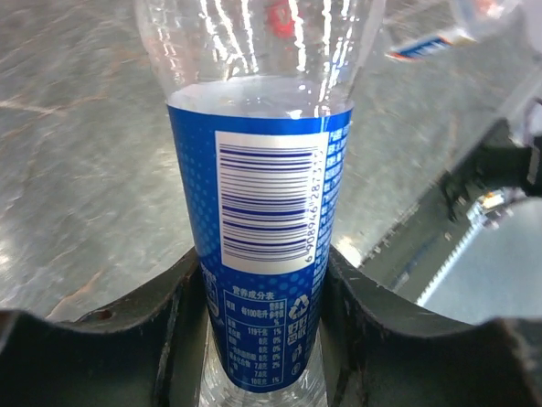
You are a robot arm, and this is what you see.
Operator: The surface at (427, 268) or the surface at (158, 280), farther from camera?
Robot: The surface at (427, 268)
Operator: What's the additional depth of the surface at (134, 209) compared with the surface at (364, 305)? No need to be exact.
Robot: 20 cm
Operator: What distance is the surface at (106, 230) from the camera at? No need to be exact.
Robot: 27 cm
